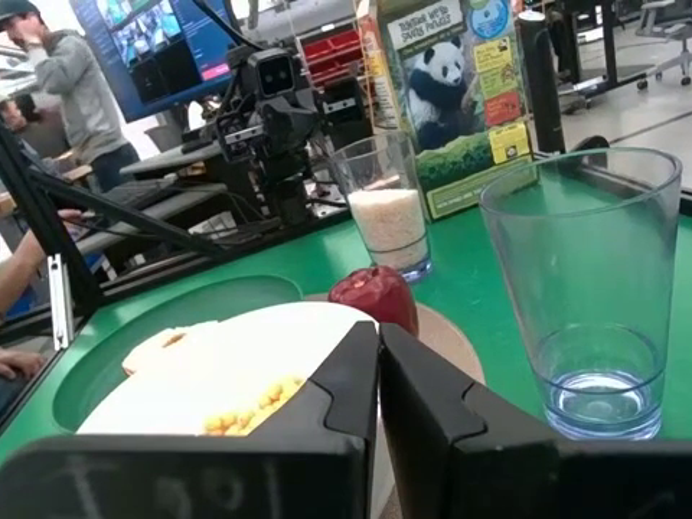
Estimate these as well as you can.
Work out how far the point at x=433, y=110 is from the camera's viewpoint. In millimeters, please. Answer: 611 millimeters
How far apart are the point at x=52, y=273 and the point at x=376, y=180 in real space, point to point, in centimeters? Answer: 56.2 centimeters
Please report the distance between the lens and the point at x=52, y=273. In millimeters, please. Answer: 723 millimeters
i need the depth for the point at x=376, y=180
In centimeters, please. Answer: 47.4 centimeters
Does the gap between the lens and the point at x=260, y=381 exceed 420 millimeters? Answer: No
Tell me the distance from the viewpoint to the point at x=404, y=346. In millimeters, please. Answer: 90 millimeters
